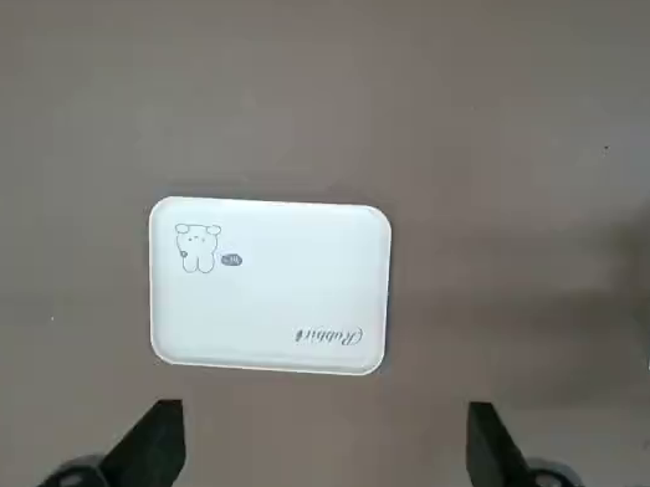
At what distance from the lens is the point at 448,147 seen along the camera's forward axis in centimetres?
58.9

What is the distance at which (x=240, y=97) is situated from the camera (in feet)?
1.990

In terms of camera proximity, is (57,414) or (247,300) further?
(57,414)

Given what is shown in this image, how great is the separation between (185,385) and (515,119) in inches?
21.59

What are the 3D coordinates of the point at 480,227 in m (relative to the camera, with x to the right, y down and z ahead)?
(0.196, -0.020, 0.596)

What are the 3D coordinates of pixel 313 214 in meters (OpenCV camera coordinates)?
(-0.013, -0.037, 0.613)

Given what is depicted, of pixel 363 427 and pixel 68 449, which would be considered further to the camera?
pixel 68 449

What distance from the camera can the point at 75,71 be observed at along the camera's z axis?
0.623 metres

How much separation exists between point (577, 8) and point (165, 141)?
52.6 cm

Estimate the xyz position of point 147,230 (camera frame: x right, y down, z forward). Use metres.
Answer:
(-0.229, -0.017, 0.638)

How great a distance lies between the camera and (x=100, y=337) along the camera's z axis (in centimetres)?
66.2

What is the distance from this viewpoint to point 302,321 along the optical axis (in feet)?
2.069

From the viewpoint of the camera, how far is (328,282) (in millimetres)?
621

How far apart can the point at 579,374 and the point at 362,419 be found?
29.2cm

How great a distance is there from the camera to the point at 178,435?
138 millimetres

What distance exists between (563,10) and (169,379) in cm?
68.2

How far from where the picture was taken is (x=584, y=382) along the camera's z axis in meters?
0.605

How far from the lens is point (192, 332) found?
647mm

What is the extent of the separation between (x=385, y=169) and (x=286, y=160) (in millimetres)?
125

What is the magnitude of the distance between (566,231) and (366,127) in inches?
11.11

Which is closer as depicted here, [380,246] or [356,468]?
[380,246]
